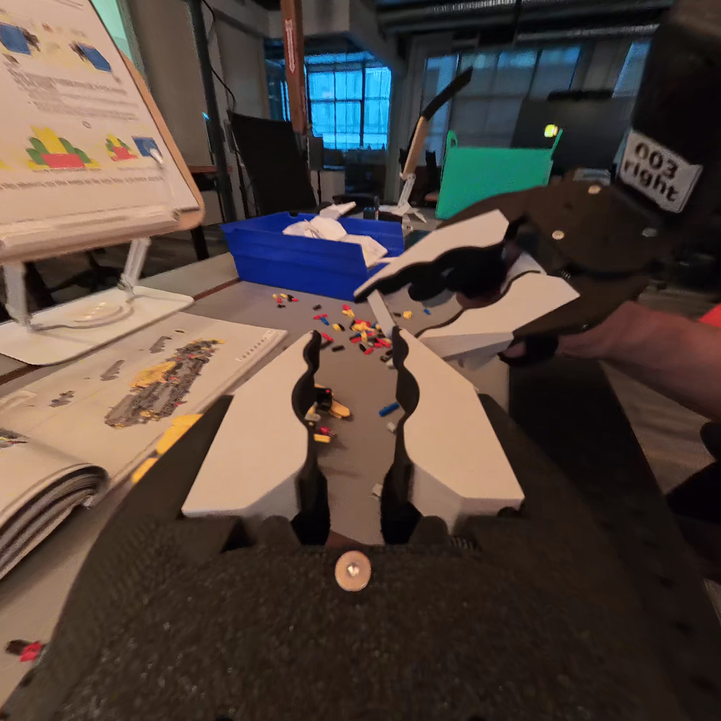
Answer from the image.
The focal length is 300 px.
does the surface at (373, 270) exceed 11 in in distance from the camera yes
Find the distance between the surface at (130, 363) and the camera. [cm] 35.4 cm
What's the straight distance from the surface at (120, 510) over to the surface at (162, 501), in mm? 9 mm
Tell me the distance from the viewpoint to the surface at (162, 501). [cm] 6.4 cm
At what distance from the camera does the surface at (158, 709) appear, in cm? 3.7 cm
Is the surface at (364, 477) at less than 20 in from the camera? yes
